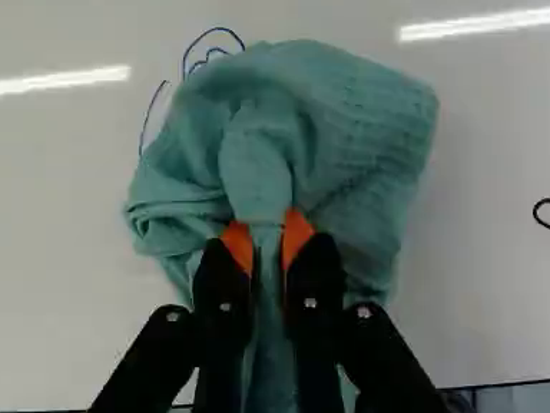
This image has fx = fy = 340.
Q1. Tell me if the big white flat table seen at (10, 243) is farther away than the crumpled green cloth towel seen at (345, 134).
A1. Yes

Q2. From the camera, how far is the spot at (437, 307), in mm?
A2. About 210 mm

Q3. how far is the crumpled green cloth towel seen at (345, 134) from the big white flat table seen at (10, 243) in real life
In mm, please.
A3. About 235 mm

